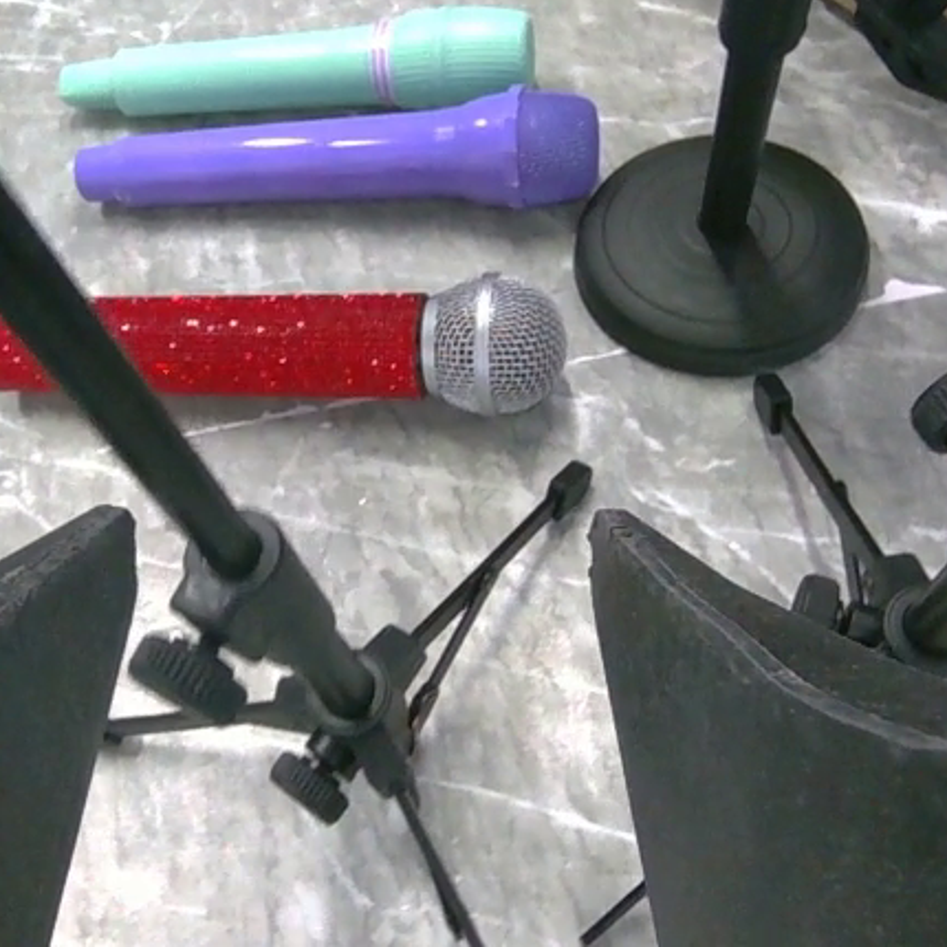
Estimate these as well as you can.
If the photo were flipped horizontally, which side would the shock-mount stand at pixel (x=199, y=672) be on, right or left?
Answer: right
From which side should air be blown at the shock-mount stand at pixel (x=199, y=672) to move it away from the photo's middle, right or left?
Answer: right
